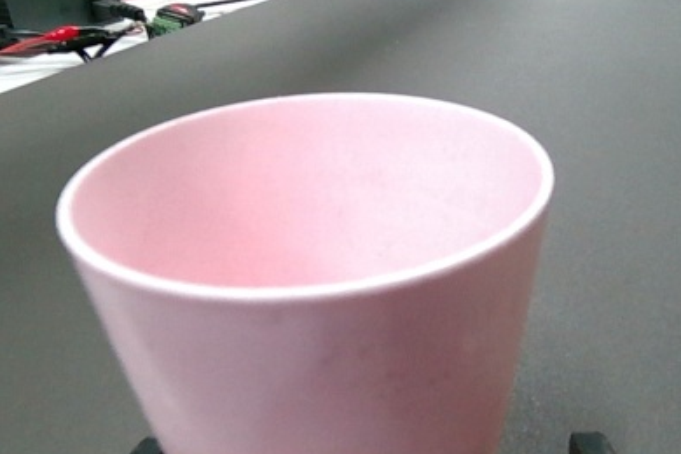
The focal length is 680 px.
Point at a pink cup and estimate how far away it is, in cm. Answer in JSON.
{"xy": [313, 350], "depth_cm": 8.1}
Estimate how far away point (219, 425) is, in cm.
9.1
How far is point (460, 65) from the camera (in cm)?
47.6
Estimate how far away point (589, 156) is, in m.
0.326
